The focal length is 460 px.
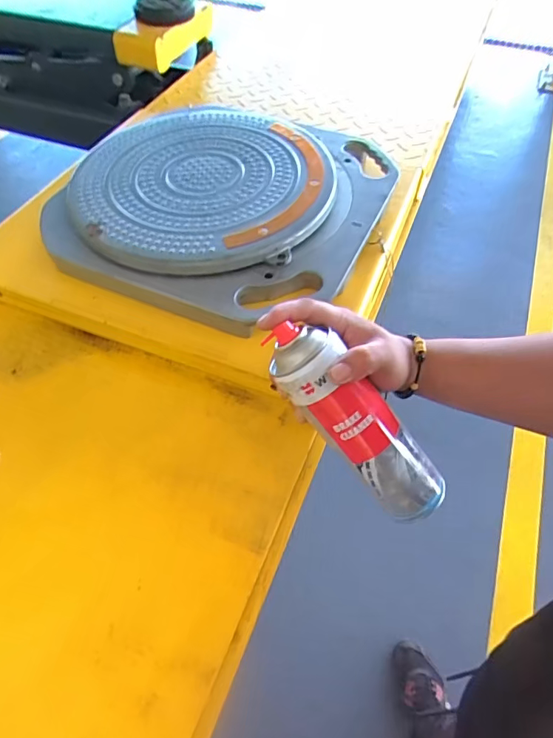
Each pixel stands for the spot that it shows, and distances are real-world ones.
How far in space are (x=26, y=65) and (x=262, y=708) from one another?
5.142 ft

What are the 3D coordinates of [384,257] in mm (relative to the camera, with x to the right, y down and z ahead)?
(134, -139, 578)

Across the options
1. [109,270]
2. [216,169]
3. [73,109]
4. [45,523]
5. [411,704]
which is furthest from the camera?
[411,704]

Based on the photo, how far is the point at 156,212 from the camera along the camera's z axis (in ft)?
1.769

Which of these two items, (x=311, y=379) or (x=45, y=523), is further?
(x=45, y=523)

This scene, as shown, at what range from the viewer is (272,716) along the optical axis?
3.774ft

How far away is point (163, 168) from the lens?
23.49 inches

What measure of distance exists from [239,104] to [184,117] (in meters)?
0.180

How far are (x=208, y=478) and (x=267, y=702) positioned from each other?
102.4 centimetres

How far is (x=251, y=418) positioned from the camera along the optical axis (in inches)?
19.40

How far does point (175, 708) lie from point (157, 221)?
46.5 cm

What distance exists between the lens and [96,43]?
842 mm

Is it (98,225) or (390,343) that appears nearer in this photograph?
(390,343)

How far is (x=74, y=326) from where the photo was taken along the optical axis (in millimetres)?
570

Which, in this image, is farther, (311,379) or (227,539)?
(227,539)

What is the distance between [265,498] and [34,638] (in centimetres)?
22.0

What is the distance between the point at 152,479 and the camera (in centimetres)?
45.7

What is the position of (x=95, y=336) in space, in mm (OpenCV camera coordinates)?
(-220, -39, 562)

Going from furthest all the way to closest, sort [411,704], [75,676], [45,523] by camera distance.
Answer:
[411,704]
[45,523]
[75,676]

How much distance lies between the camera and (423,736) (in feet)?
3.459

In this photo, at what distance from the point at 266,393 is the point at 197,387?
0.256 feet

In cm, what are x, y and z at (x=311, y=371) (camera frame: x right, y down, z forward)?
(2.8, 0.2, 36.7)

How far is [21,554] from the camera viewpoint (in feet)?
1.355
